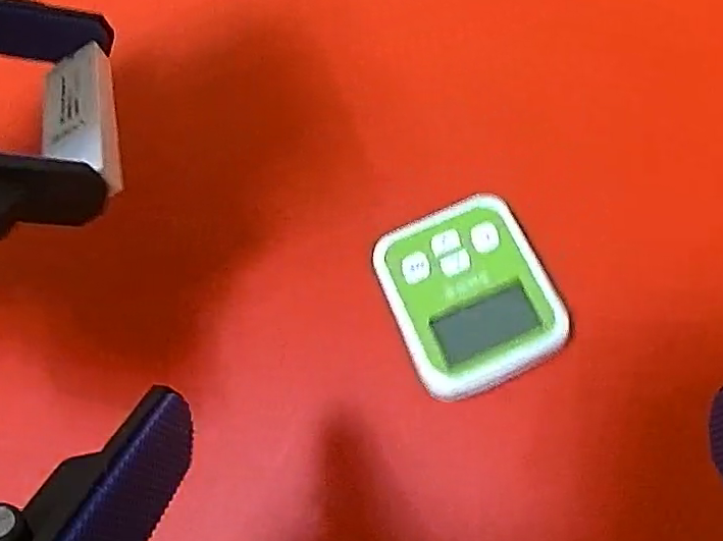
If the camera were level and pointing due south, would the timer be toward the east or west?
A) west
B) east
A

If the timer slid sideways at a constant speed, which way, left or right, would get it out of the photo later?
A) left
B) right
A

